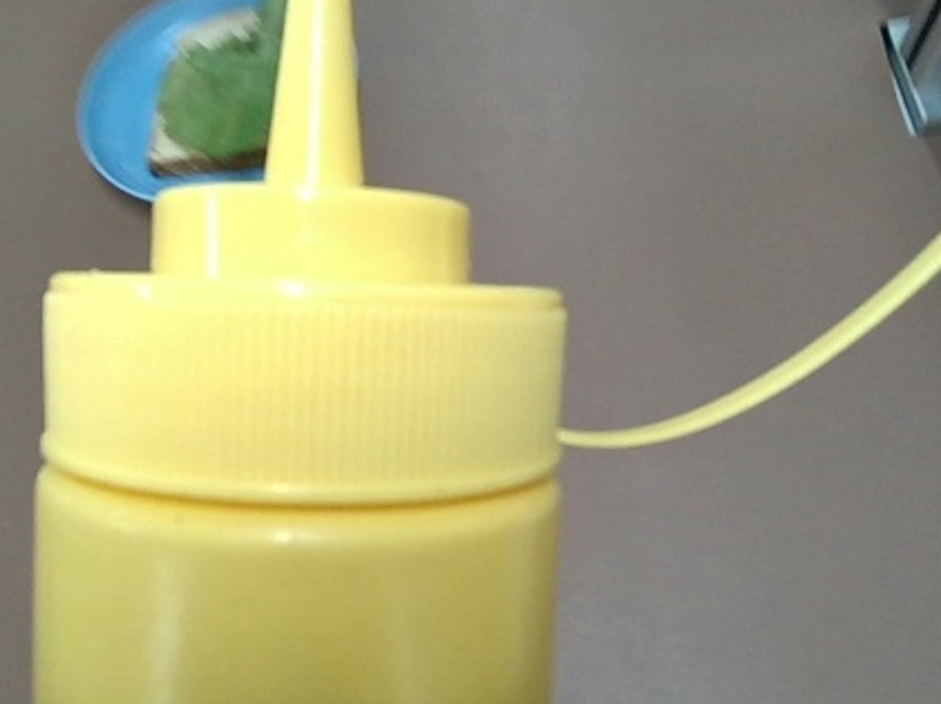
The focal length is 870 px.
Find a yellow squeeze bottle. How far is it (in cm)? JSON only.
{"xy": [296, 492], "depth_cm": 7.7}
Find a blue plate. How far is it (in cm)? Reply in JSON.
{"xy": [128, 72], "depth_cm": 62.1}
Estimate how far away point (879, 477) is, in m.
0.435
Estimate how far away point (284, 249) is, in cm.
8.5
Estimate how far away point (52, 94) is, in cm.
65.4
